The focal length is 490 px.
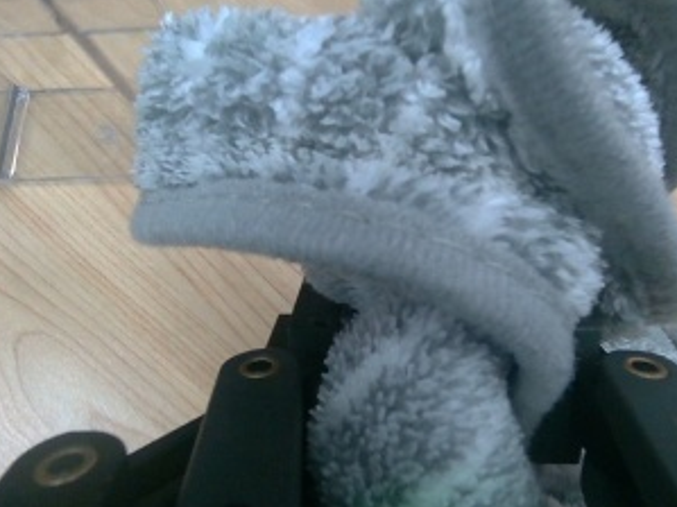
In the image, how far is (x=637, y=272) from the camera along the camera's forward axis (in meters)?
0.072

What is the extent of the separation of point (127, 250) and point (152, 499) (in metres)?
0.146

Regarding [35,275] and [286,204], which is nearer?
[286,204]

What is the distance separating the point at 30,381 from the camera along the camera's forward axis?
0.182 meters

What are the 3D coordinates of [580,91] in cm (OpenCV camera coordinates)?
(3.0, -2.0, 5.8)

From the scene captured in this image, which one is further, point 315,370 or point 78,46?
point 78,46

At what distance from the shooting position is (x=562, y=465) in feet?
0.240

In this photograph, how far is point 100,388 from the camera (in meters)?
0.179

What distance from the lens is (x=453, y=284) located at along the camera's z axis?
0.202 ft

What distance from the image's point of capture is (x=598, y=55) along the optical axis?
60 millimetres

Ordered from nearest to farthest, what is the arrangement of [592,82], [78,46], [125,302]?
[592,82], [125,302], [78,46]

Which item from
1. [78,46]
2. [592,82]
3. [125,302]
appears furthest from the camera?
[78,46]

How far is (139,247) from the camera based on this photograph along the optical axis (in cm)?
19.4

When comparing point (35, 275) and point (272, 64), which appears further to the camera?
point (35, 275)

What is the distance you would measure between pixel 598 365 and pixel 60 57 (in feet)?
0.799

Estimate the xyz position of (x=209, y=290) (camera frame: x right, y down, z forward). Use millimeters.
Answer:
(-47, 14, 186)

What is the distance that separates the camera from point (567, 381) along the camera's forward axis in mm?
69

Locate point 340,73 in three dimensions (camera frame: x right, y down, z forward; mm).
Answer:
(0, -24, 67)

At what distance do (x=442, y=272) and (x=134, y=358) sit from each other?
15.1 cm

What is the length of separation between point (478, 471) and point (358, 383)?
19mm

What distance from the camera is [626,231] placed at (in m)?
0.067

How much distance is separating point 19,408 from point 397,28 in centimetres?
18.5

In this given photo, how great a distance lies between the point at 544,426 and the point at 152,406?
143 millimetres
